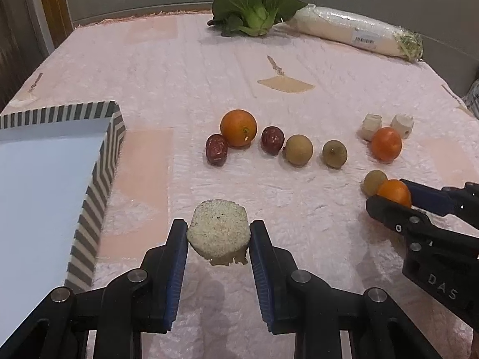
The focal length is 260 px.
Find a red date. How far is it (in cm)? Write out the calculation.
Location: (216, 144)
Endpoints: (215, 165), (217, 133)
Span in the image = sqrt((217 - 215)**2 + (165 - 133)**2) = 32 px
True span ~ 2.8 cm
Depth = focal length * true span / span in the image = 260 * 2.8 / 32 = 22.8 cm
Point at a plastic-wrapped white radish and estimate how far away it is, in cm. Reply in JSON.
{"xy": [330, 24], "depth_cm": 39.5}
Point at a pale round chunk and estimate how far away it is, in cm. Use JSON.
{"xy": [219, 233], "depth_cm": 10.9}
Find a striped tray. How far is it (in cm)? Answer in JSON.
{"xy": [3, 233], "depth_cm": 16.6}
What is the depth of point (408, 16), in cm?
61.6
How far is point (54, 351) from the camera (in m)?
0.043
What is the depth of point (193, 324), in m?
0.139
